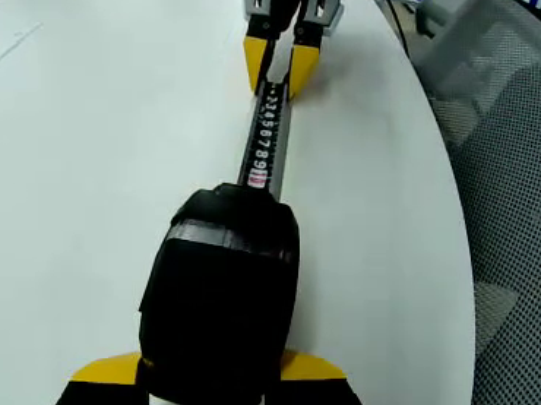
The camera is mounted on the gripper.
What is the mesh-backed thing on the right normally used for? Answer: Sitting on.
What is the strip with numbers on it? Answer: It is the blade of a tape measure.
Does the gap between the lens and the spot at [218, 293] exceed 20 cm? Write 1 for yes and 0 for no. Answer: 0
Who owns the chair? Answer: The photo can't show who owns the chair.
